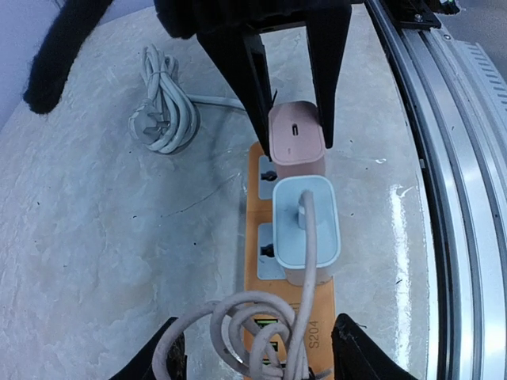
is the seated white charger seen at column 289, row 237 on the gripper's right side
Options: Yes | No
Yes
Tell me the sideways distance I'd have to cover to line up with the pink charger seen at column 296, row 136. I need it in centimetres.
2.0cm right
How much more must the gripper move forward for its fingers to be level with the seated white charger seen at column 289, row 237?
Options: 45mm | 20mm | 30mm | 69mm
30mm
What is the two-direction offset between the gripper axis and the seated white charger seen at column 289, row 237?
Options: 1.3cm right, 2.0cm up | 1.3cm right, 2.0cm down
1.3cm right, 2.0cm up
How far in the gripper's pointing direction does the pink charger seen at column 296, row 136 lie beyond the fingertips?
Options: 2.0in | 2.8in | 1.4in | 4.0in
2.8in
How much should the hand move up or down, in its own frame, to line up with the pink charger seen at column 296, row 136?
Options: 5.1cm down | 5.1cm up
5.1cm up
